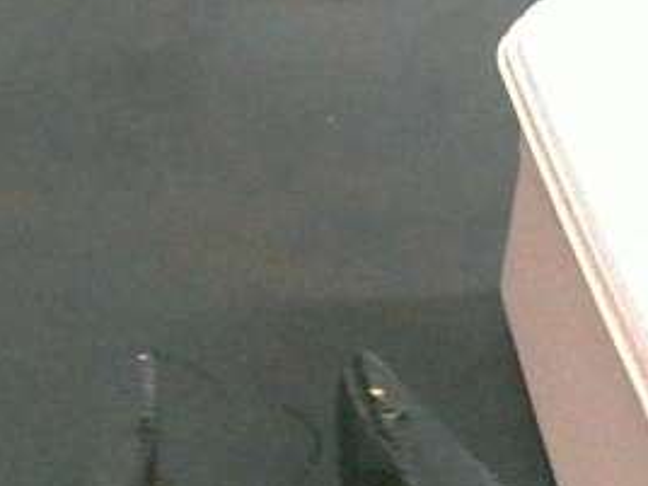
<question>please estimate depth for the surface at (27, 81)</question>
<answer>66.7cm or so.</answer>
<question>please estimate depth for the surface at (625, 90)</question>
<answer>Approximately 35.2cm.</answer>
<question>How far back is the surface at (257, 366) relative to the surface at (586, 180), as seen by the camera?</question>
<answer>That's about 13.5cm.</answer>
